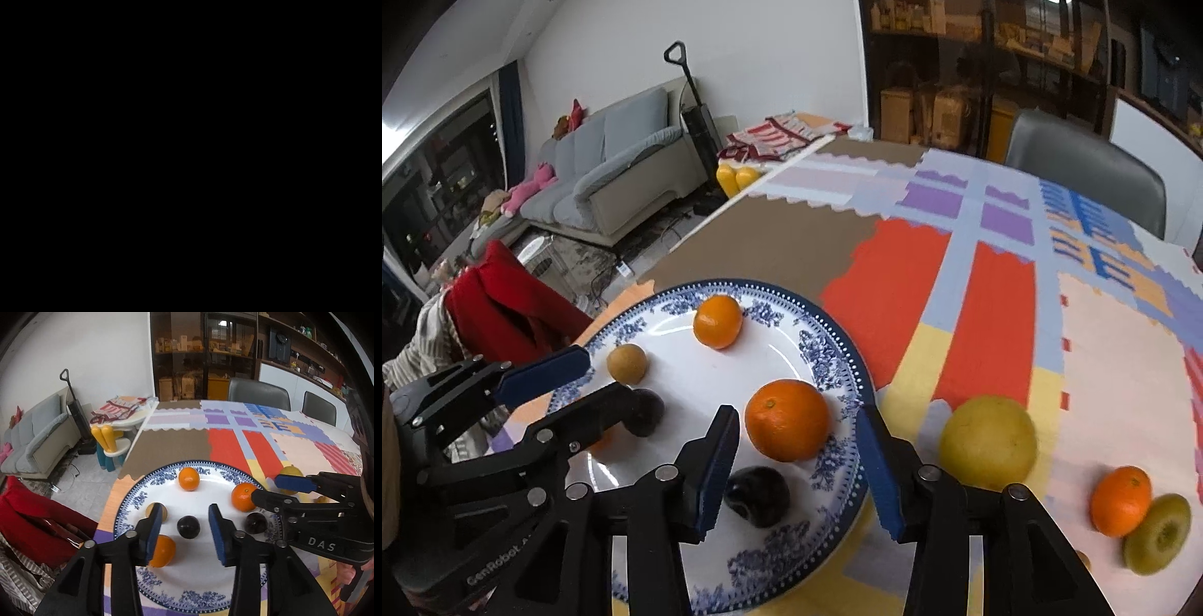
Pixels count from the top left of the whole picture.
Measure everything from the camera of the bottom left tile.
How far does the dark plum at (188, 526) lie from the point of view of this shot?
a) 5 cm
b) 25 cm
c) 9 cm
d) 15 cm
d)
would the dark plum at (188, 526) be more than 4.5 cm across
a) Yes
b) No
b)
